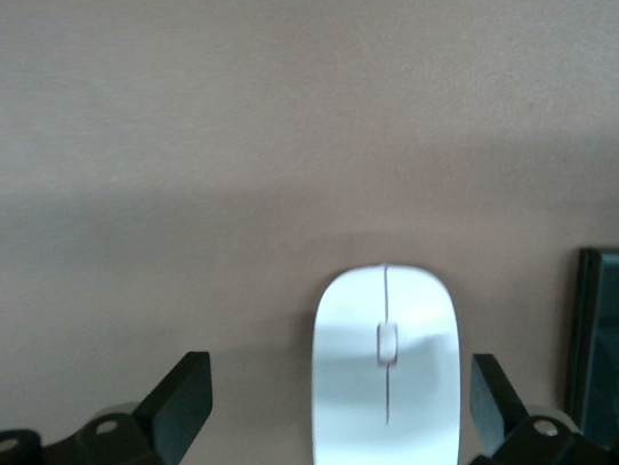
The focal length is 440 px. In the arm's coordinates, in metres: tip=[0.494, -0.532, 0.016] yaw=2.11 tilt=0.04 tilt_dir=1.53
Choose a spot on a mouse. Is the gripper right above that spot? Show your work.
Mouse: at (384, 336)
Where the gripper would land: (341, 380)
Offset right in the image ~ 0.016 m
Offset up in the image ~ 0.016 m
Image right, in the arm's axes = (cos(yaw), sin(yaw)) = (cos(2.11), sin(2.11)) = (-0.513, 0.858)
Image up, in the arm's axes = (-sin(yaw), cos(yaw)) = (-0.858, -0.513)
Move = offset right * image right + offset up * image up = 0.016 * (-0.513, 0.858) + 0.016 * (-0.858, -0.513) = (-0.022, 0.006) m
New position = tip + move = (0.494, -0.532) + (-0.022, 0.006) = (0.472, -0.526) m
Distance to move = sqrt((-0.022)**2 + 0.006**2) = 0.023 m
Lined up (within 0.02 m)? 0.023 >= 0.02, so no
